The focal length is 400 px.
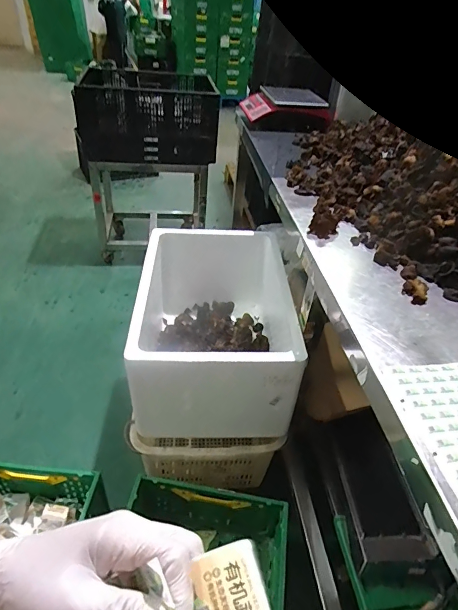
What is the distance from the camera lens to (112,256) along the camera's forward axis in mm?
2015

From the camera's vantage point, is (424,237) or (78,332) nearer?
(424,237)

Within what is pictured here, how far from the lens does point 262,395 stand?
0.937 m

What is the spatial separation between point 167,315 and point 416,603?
0.979m

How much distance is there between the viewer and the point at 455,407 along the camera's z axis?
1.742ft

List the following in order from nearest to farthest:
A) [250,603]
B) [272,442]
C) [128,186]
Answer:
[250,603], [272,442], [128,186]

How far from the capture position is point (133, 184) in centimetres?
265.0

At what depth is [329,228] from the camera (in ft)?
2.898

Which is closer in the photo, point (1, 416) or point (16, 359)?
point (1, 416)

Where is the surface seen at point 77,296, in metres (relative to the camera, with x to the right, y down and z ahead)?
(-0.695, -0.040, 1.816)

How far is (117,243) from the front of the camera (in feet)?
6.604

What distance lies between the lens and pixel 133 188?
8.749ft

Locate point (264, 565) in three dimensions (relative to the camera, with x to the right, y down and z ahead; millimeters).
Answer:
(91, 679, 1032)

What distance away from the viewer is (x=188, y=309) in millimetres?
1399

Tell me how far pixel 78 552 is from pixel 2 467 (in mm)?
1035

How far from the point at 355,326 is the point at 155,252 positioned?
2.192ft

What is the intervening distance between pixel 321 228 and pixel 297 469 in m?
0.737

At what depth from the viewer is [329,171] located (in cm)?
110.5

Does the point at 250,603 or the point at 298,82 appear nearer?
the point at 250,603

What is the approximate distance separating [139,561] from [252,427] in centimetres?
81.0

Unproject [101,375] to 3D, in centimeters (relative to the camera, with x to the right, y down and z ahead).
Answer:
(-50.5, 27.8, 156.3)

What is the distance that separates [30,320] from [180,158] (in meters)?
0.964

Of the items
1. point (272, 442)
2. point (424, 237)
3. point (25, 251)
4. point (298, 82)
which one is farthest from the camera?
point (25, 251)
